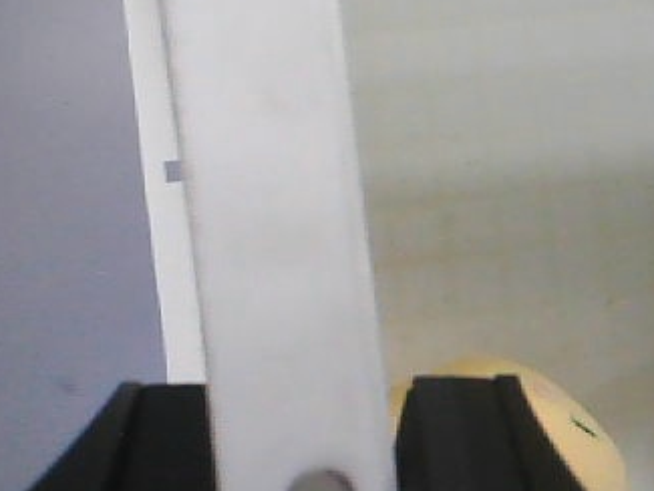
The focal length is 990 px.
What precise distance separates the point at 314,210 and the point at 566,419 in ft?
0.690

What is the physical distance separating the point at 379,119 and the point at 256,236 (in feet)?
0.826

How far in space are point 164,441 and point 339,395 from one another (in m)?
0.027

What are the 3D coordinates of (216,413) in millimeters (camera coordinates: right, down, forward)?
(-9, 13, 78)

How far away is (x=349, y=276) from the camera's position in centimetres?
8.0

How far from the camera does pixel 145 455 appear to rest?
0.096 metres

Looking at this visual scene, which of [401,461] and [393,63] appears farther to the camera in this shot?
[393,63]

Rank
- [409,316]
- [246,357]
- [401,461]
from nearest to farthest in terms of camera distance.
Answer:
[246,357]
[401,461]
[409,316]

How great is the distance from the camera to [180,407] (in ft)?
0.340

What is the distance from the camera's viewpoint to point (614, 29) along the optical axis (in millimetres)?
338

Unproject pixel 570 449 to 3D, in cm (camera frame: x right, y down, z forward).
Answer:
(6.5, 5.4, 26.8)

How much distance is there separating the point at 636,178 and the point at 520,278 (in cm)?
5.3

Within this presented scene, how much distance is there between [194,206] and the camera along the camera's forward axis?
80 millimetres

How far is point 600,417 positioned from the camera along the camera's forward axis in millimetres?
329

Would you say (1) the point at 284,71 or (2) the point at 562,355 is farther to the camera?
(2) the point at 562,355

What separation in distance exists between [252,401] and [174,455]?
22 mm

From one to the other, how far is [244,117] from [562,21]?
277 millimetres

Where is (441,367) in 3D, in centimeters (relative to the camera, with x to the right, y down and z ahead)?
(3.7, 3.9, 32.2)

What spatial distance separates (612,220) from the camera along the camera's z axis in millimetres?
335

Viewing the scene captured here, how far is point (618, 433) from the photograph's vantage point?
12.95 inches

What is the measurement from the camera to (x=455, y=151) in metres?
0.329

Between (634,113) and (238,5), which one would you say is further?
(634,113)

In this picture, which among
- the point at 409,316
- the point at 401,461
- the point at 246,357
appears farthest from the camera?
the point at 409,316
